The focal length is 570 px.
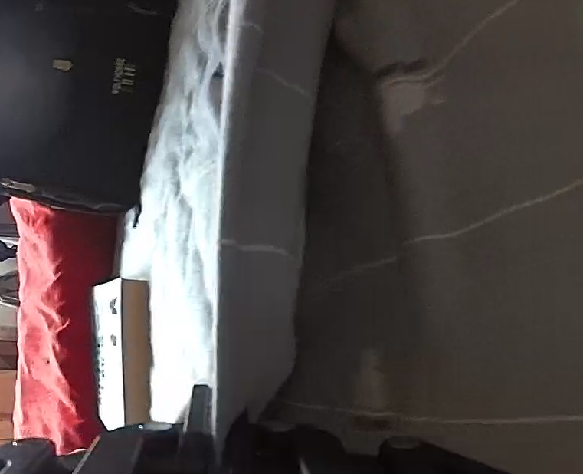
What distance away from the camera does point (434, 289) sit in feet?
0.50

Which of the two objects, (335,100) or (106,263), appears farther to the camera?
(106,263)

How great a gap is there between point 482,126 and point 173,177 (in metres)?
0.37

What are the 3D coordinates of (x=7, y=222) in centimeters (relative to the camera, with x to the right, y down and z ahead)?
(-91.6, -5.4, 168.8)

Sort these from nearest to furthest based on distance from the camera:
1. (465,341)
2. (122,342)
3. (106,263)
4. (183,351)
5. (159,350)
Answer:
(465,341) < (183,351) < (159,350) < (122,342) < (106,263)

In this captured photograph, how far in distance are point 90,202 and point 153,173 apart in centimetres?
14.3

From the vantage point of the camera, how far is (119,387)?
23.06 inches

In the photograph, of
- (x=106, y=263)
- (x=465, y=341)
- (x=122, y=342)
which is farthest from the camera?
(x=106, y=263)

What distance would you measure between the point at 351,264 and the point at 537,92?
0.09m

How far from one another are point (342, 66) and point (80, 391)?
27.17 inches

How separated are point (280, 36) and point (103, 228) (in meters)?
0.70

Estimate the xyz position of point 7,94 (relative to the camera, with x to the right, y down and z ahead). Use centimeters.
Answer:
(-32.4, -16.9, 58.8)

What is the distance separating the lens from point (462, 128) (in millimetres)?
148

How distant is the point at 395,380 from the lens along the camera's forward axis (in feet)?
0.53

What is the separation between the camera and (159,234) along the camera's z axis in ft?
1.68

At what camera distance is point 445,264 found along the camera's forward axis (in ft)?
0.49

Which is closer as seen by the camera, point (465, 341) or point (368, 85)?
point (465, 341)

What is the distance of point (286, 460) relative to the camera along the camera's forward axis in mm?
102

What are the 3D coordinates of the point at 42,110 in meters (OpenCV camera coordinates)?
(-0.284, -0.150, 0.605)

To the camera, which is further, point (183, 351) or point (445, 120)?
point (183, 351)

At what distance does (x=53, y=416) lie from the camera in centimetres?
82.4

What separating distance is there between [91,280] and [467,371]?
2.415 feet

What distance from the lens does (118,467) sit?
0.09 metres
